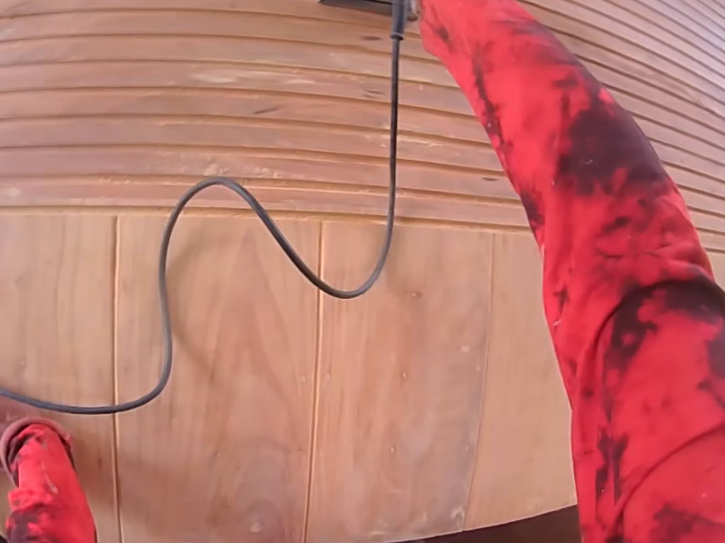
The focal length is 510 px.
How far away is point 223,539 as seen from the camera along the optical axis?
504mm

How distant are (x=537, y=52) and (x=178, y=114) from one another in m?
0.36

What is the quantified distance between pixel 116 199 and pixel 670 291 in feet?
1.55

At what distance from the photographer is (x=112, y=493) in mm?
464

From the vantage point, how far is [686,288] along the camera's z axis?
0.20 m

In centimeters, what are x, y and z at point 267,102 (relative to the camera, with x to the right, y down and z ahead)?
(-9.5, -17.9, 51.3)

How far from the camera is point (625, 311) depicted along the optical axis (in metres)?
0.21

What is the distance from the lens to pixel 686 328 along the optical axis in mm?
189

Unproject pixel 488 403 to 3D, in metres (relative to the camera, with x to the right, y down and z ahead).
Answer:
(0.161, 0.160, 0.606)

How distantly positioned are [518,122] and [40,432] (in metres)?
0.48

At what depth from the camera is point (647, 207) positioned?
222 millimetres

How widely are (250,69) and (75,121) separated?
0.20 m

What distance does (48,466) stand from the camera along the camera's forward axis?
0.37 metres

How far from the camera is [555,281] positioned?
0.28 meters

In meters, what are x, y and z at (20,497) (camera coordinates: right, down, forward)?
(-0.273, 0.191, 0.320)

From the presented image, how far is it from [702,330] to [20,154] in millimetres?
576

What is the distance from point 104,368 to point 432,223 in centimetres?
38.7

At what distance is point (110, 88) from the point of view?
0.46m
